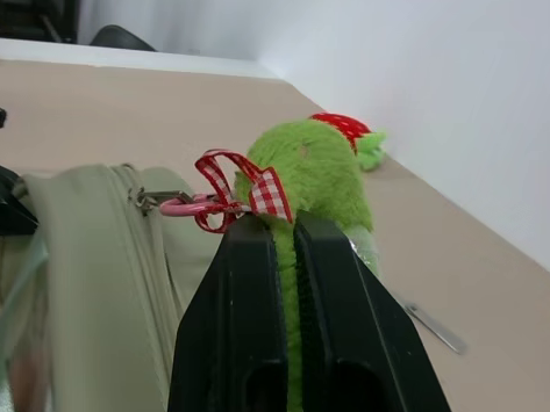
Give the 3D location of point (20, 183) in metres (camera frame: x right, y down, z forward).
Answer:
(-0.110, -0.009, 0.188)

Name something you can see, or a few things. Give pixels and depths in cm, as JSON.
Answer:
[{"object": "red checked ribbon", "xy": [243, 192], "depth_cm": 9.8}, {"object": "green plush keychain", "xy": [313, 161], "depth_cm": 9.6}]

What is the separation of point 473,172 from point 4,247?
1.944ft

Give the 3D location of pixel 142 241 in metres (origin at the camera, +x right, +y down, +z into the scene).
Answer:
(-0.041, 0.011, 0.141)

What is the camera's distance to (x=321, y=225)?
8.5cm

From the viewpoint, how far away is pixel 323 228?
84 millimetres

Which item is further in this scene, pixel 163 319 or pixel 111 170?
pixel 111 170

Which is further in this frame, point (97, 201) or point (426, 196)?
point (426, 196)

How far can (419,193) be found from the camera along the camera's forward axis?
2.166ft

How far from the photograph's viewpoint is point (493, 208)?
2.064ft

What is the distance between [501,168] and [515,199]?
0.041m

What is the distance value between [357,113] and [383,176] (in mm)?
163

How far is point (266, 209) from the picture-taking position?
0.288 ft

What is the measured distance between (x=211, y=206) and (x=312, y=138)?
1.11 inches

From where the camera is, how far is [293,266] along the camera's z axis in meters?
0.082

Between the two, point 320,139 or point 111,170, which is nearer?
point 320,139

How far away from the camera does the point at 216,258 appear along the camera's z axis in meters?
0.079

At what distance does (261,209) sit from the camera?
89 mm
